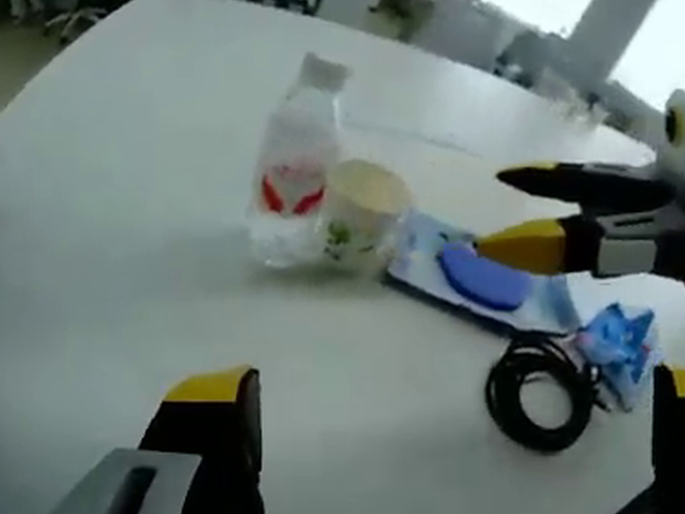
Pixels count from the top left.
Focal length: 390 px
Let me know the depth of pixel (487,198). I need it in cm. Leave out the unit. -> 51.5
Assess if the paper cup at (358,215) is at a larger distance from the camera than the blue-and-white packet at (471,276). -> nope
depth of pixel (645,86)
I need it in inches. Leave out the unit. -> 73.3
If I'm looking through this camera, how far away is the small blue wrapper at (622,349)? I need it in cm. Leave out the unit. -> 34.2
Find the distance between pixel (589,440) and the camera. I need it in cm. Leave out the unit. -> 27.0
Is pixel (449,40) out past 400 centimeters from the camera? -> nope
